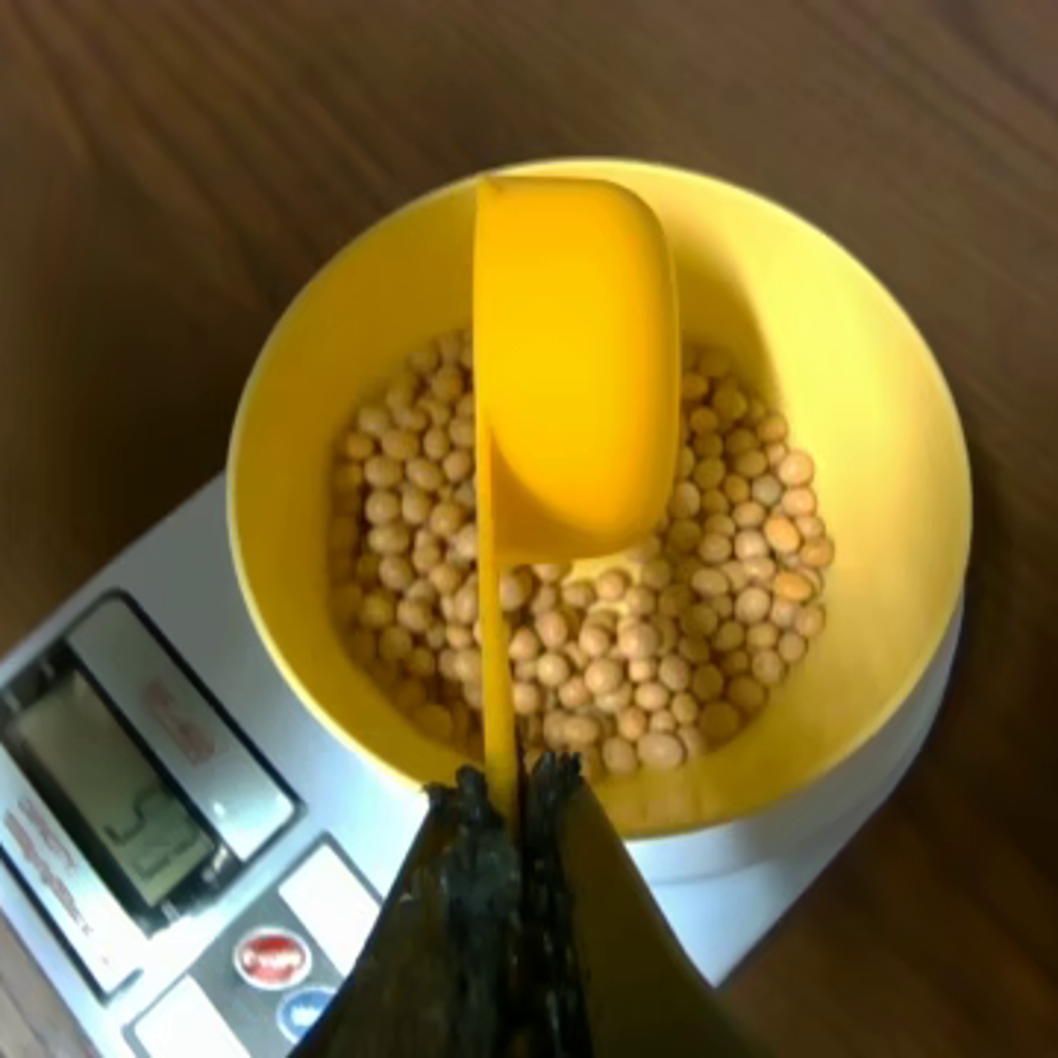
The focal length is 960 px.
The scale — depth? A rough figure will do.
=> about 196 millimetres
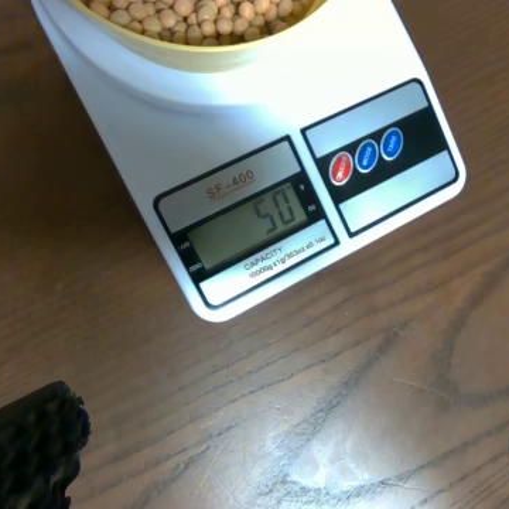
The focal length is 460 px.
The scale — depth? A rough figure will do.
=> about 207 millimetres
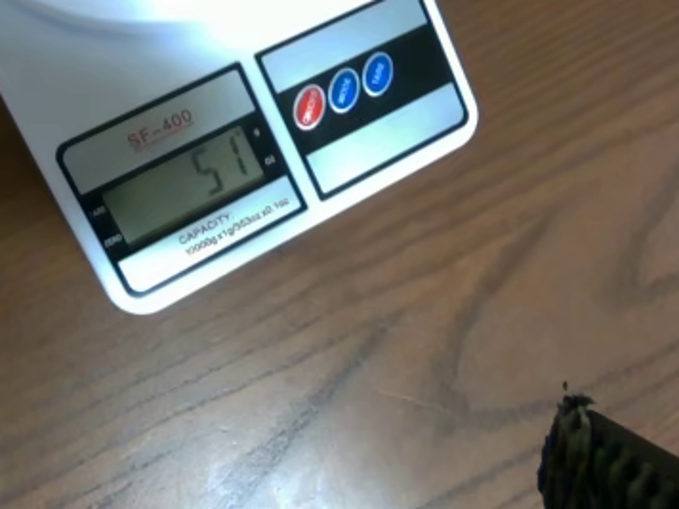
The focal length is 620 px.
The scale — depth? A rough figure will do.
=> about 207 millimetres
